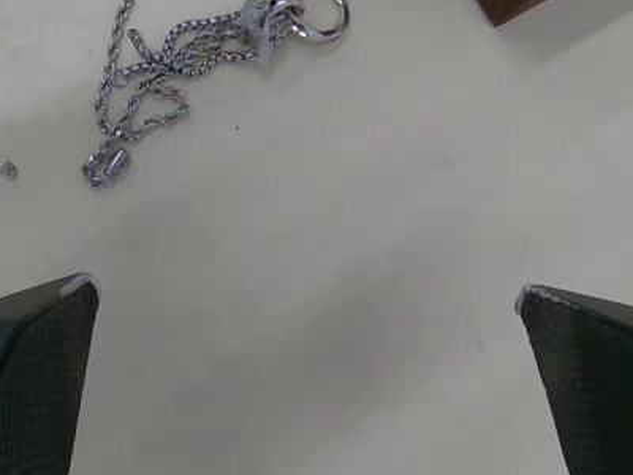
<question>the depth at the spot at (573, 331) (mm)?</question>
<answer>The depth is 91 millimeters.</answer>
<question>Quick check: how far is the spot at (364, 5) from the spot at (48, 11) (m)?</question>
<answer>It's about 0.082 meters.</answer>
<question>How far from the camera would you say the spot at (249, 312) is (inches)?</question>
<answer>Approximately 6.1 inches.</answer>
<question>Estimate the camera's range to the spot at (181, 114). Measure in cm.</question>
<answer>I'd estimate 15.5 centimeters.</answer>
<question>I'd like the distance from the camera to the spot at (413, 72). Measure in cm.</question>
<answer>17.1 centimeters or so.</answer>
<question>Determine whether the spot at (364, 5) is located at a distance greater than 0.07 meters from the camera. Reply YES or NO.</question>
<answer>YES</answer>
